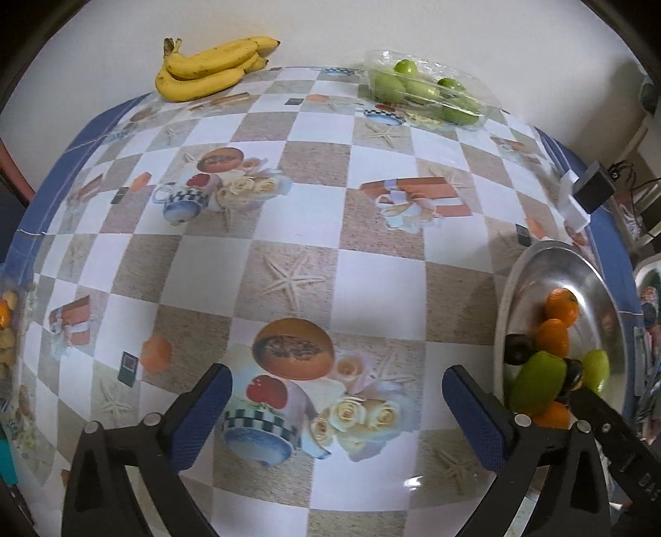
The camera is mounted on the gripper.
As far as I can tell, the spot at [270, 290] is 17.2 cm from the camera.
The spot at [512, 251] sits 19.5 cm from the camera.
From the lens, the spot at [212, 297] is about 16.7 cm away.
In camera coordinates, the spot at [284, 118] has a depth of 24.2 cm.
The distance from the spot at [542, 393] to the spot at [278, 365] is 17.7 cm.
Measured from the camera, the spot at [529, 190] is 23.3 cm away.
